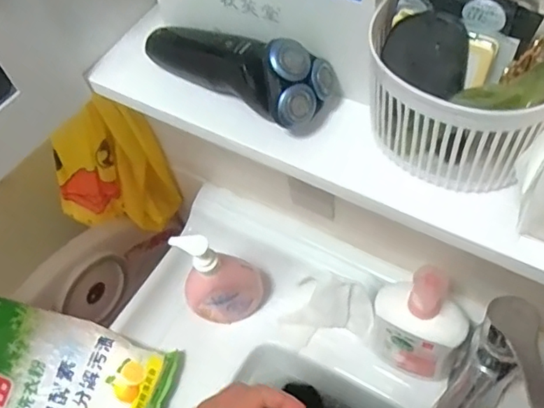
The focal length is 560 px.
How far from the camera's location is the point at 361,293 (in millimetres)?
660

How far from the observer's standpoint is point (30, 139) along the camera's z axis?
0.433 metres

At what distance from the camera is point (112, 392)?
2.027ft

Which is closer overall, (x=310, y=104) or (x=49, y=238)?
(x=310, y=104)

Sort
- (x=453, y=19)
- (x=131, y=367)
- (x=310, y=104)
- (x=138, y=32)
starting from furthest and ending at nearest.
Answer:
(x=131, y=367) → (x=138, y=32) → (x=310, y=104) → (x=453, y=19)

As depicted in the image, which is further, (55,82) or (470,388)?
(470,388)

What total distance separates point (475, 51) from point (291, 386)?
20.93 inches

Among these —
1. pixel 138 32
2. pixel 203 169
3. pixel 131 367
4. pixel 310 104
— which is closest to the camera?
pixel 310 104

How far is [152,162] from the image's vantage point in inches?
29.68

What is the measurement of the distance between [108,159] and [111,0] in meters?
0.312

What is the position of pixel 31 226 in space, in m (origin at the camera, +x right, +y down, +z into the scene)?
(-0.405, 0.037, 0.934)

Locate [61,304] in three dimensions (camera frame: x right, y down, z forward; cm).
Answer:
(-28.1, 13.5, 74.2)

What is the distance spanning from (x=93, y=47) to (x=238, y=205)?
329mm

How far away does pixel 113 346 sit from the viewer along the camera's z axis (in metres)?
0.643

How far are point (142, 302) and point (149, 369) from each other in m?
0.092

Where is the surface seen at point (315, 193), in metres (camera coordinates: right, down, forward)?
(0.050, -0.012, 0.638)

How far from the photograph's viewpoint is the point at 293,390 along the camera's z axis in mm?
721

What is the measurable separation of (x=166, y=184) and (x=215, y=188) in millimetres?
91

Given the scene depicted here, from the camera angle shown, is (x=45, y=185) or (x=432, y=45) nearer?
(x=432, y=45)

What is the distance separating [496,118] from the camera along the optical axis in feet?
0.962

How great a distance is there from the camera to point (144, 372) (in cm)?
63.8

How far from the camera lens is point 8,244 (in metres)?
0.923

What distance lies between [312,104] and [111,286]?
1.839 ft
